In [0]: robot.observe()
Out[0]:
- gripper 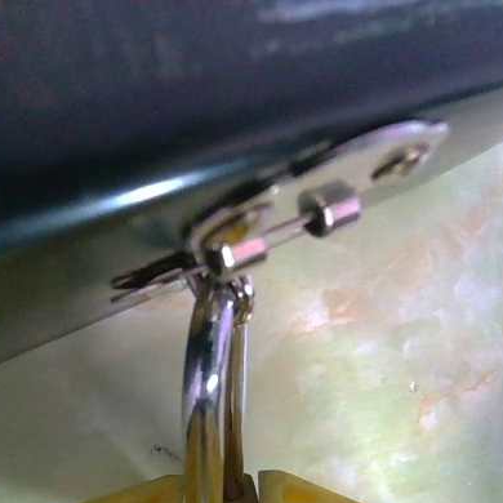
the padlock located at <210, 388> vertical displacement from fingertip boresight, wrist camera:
3.6 cm up
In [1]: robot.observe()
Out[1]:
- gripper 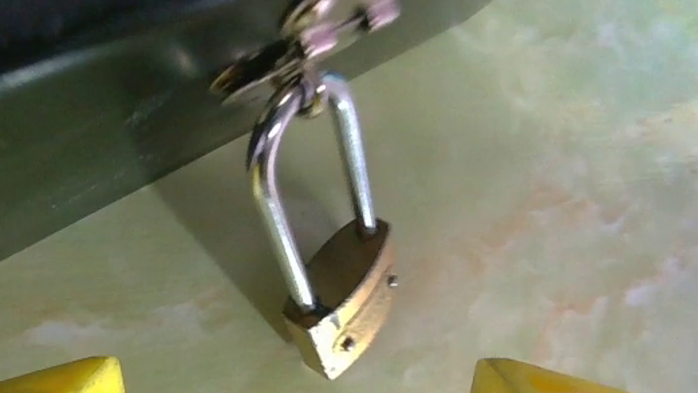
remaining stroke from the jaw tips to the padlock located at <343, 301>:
1.2 cm
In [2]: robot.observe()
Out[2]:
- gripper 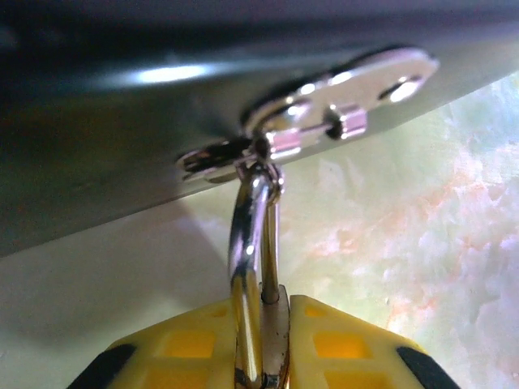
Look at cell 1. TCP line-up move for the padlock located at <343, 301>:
0.9 cm to the right; 0.2 cm up
